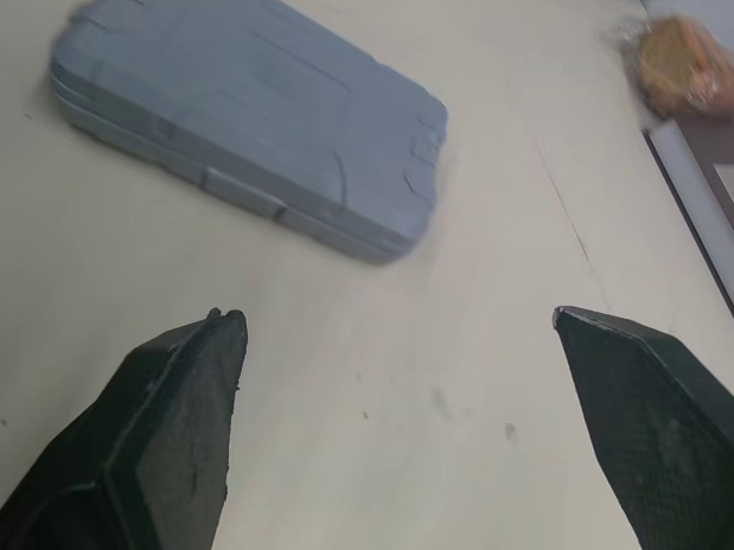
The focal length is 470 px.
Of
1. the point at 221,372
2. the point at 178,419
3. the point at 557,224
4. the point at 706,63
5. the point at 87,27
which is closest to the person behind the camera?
the point at 178,419

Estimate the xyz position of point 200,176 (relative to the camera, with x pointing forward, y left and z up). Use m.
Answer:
(0.237, 0.084, 0.050)

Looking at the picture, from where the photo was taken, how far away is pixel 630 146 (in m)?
0.507

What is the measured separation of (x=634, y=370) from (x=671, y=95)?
59.5cm

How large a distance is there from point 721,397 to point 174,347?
77mm

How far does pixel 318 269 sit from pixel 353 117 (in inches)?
3.54

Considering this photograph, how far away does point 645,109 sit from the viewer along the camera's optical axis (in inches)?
22.07

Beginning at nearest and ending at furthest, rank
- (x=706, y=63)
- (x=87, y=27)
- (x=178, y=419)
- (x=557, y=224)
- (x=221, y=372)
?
(x=178, y=419) < (x=221, y=372) < (x=87, y=27) < (x=557, y=224) < (x=706, y=63)

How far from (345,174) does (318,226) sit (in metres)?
0.032

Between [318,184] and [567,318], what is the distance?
0.167 meters

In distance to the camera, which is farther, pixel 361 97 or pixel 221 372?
pixel 361 97

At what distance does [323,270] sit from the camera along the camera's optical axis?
0.265m

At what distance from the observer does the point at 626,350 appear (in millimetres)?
73

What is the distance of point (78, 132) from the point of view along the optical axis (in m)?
0.225

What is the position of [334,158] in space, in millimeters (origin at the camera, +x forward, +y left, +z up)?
(250, 17, 62)

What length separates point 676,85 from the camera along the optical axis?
0.521 meters

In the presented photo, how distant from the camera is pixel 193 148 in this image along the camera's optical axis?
0.738 ft

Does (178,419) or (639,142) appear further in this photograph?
(639,142)

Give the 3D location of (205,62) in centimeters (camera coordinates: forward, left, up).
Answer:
(23.4, 8.1, 10.7)

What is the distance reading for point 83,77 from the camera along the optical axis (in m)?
0.204

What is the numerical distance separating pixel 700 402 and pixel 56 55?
251 millimetres

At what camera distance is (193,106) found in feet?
0.723
